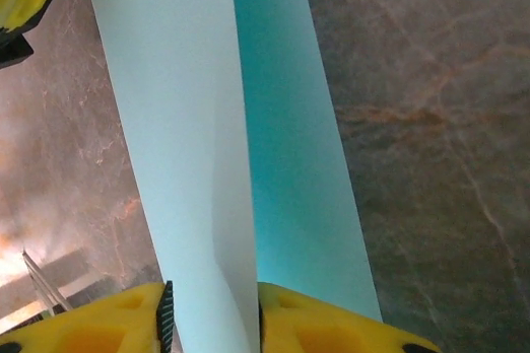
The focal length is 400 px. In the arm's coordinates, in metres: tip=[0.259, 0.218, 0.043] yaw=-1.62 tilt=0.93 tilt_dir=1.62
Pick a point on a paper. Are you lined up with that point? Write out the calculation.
Paper: at (175, 115)
Where the gripper would land if it went straight down: (286, 253)
Gap right in the picture ~ -0.050 m
Gap up in the picture ~ 0.024 m
Picture right, in the arm's axes = (cos(yaw), sin(yaw)) = (cos(-1.62), sin(-1.62)) = (-0.049, -0.999)
Picture up, in the arm's axes = (-sin(yaw), cos(yaw)) = (0.999, -0.049)
Move = gap right * picture right + gap up * picture up = -0.050 * (-0.049, -0.999) + 0.024 * (0.999, -0.049) = (0.026, 0.049) m
Goal = tip + move = (0.259, 0.218) + (0.026, 0.049) = (0.285, 0.267) m
Distance to move = sqrt(0.026**2 + 0.049**2) = 0.055 m
Lined up (within 0.02 m)? 0.055 >= 0.02, so no
